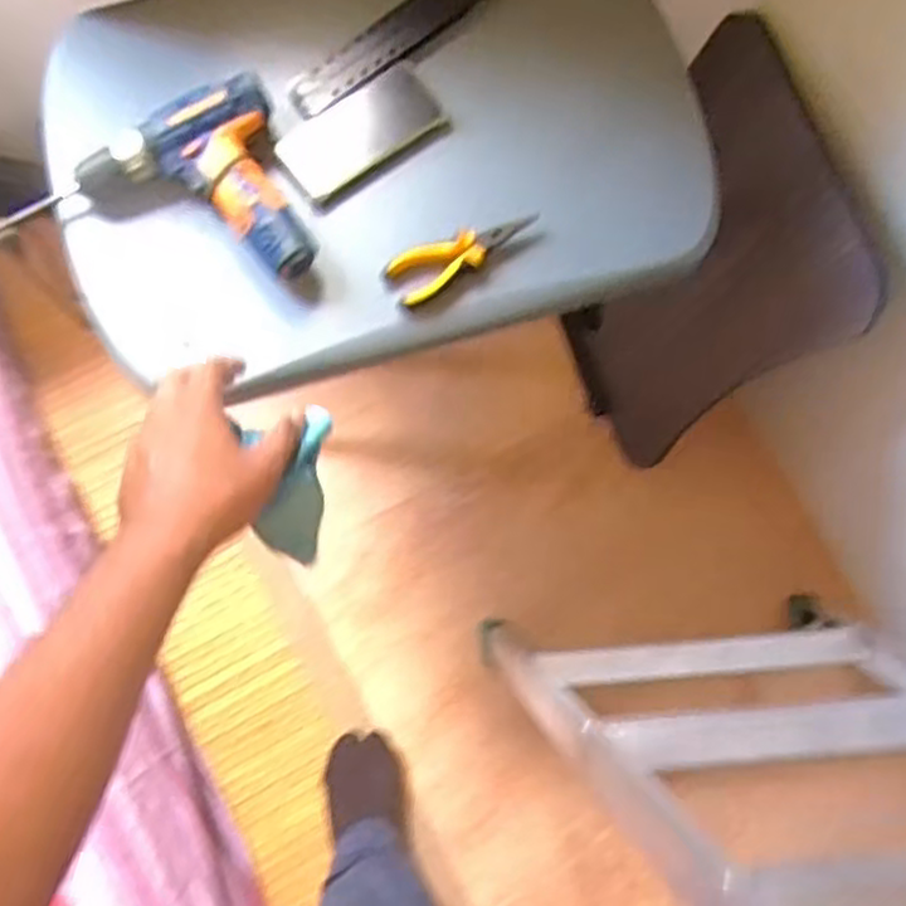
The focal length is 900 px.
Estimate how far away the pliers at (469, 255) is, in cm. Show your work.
Edges: (399, 304), (537, 215)
Physical size parallel to the image plane ≈ 15.8 cm
Apparent size = √((537 − 399)² + (304 − 215)²) = 164 px
Depth = focal length × physical size ÷ apparent size = 900 × 15.8 ÷ 164 = 86.7 cm
